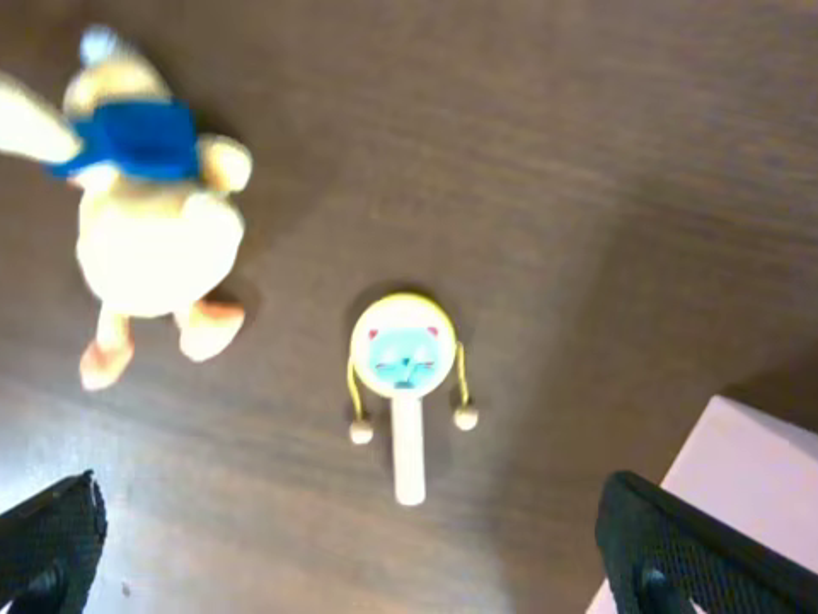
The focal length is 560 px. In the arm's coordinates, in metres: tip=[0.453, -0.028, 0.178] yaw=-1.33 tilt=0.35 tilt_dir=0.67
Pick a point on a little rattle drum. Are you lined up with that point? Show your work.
Little rattle drum: pixel (404, 348)
Where the gripper would land: (407, 328)
Error right in the picture: about -0.001 m
Error up in the picture: about -0.010 m
Picture right, in the arm's axes = (cos(yaw), sin(yaw)) = (cos(-1.33), sin(-1.33)) = (0.238, -0.971)
Picture up, in the arm's axes = (-sin(yaw), cos(yaw)) = (0.971, 0.238)
Move = error right * picture right + error up * picture up = -0.001 * (0.238, -0.971) + (-0.010) * (0.971, 0.238) = (-0.010, -0.001) m
New position = tip + move = (0.453, -0.028) + (-0.010, -0.001) = (0.443, -0.029) m
Distance to move = sqrt((-0.010)^2 + (-0.001)^2) = 0.010 m
Lined up (within 0.02 m)? 0.010 < 0.02, so yes
